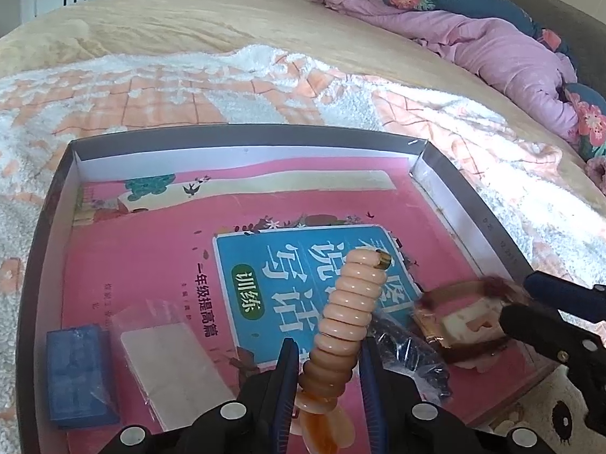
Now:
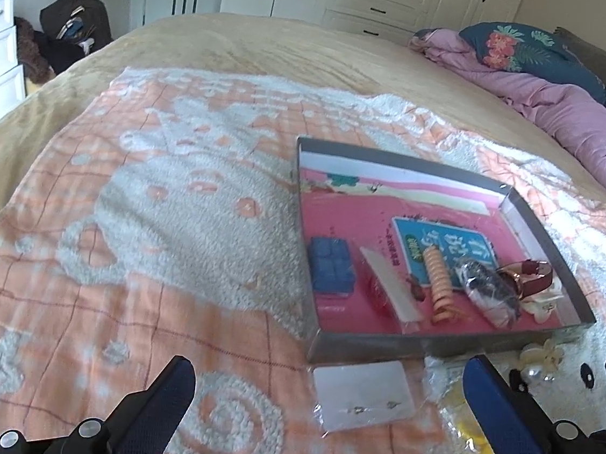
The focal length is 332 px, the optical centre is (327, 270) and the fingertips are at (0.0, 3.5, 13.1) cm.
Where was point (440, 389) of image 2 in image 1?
out of view
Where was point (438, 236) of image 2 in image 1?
[297, 252]
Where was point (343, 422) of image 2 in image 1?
out of view
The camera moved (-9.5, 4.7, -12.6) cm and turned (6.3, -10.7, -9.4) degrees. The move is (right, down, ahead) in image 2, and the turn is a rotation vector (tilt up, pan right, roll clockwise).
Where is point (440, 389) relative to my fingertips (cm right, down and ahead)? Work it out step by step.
Same point in image 1: out of view, so can't triangulate
Estimated depth ~ 20.2 cm
Right of the camera ~ 7.5 cm
Down from the camera ~ 8.0 cm
From the fingertips = (right, down, depth) - fingertips = (7.5, 8.0, 20.2) - (0.0, 3.5, 13.1) = (7.5, 4.5, 7.1) cm
Between the fingers? no
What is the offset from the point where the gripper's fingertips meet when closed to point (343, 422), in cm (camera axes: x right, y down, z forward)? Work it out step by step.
Same point in image 1: out of view, so can't triangulate
Estimated depth ~ 17.6 cm
Right of the camera ~ 1.0 cm
Down from the camera ~ 8.7 cm
From the fingertips = (right, down, depth) - fingertips = (1.0, 8.7, 17.6) - (0.0, 3.5, 13.1) = (1.0, 5.2, 4.5) cm
Between the fingers? no
